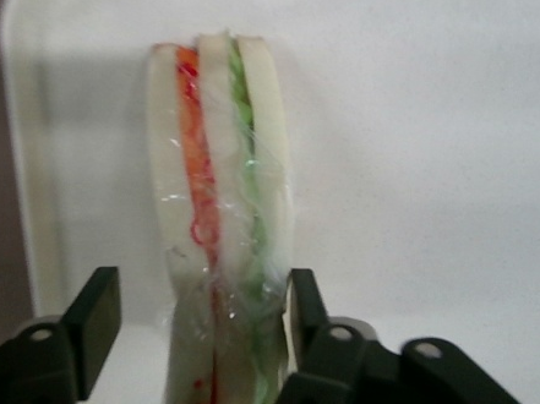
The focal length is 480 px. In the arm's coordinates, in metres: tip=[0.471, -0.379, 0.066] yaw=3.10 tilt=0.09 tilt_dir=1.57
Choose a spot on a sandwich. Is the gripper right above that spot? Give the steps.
Sandwich: at (221, 241)
Where the gripper would land: (206, 288)
Gap right in the image ≈ 0.006 m
Gap up in the image ≈ 0.020 m
Image right, in the arm's axes = (cos(yaw), sin(yaw)) = (cos(3.10), sin(3.10)) = (-0.999, 0.042)
Image up, in the arm's axes = (-sin(yaw), cos(yaw)) = (-0.042, -0.999)
Move = gap right × image right + gap up × image up = 0.006 × (-0.999, 0.042) + 0.020 × (-0.042, -0.999) = (-0.007, -0.020) m
Target = tip + move = (0.471, -0.379) + (-0.007, -0.020) = (0.464, -0.399) m
Distance to move = √((-0.007)² + (-0.020)²) = 0.021 m
Lined up (within 0.02 m)? 0.021 ≥ 0.02, so no
